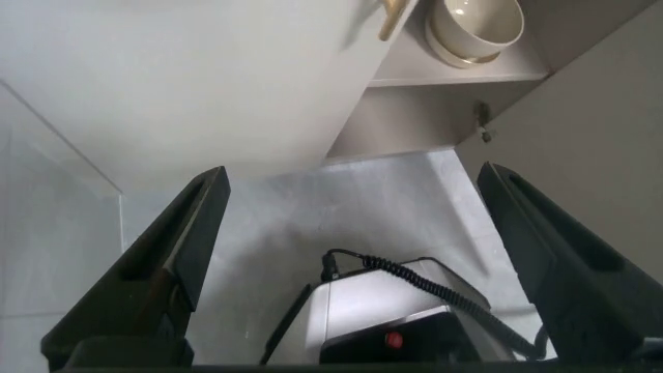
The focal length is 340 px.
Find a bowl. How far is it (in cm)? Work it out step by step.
Location: (479, 25)
Endpoints: (434, 29), (523, 29)
Size in pixels = 523 − 434 = 89 px
True size ≈ 13.6 cm
Depth = focal length × true size ÷ size in pixels = 340 × 13.6 ÷ 89 = 52.0 cm
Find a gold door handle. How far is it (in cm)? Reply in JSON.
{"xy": [392, 19], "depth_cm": 30.1}
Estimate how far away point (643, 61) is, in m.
0.434
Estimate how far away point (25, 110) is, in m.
0.331
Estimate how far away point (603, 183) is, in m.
0.515
